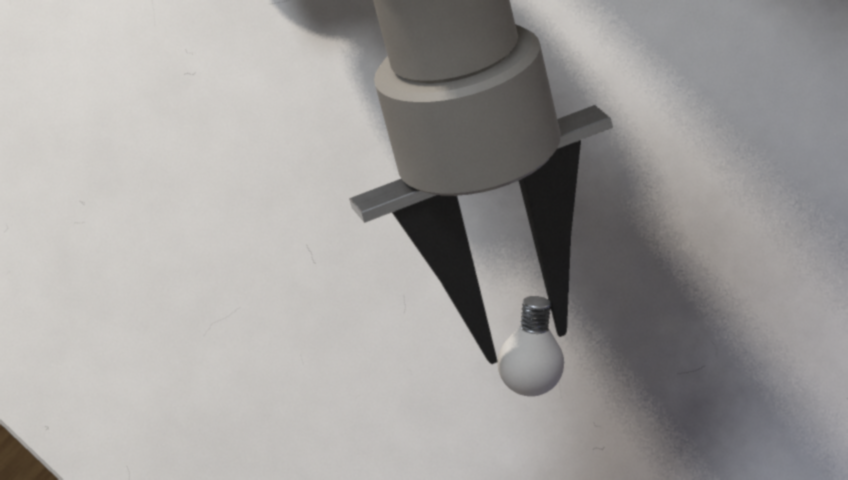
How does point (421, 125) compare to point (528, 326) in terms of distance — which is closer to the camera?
point (421, 125)

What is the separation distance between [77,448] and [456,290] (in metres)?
0.333

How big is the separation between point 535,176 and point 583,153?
0.292m

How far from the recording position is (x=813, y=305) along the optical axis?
4.505 ft

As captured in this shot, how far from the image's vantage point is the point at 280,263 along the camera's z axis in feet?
4.513

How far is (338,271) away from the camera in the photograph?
4.510 feet

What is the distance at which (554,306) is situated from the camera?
1136mm

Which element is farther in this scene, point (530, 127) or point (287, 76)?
point (287, 76)

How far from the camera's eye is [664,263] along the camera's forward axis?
137.7 cm

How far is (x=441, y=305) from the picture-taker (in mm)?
1371

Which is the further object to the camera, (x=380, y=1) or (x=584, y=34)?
(x=584, y=34)

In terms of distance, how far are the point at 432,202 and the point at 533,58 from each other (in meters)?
0.084

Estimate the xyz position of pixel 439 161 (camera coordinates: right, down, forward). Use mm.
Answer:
(7, -35, 1057)

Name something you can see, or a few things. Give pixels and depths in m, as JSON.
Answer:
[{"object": "bulb", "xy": [531, 352], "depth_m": 1.133}]

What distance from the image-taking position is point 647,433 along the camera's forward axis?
1357 millimetres

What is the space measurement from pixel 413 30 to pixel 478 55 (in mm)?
31

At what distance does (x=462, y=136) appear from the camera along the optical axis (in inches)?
41.25

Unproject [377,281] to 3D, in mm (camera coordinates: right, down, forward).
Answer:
(-27, 24, 1374)
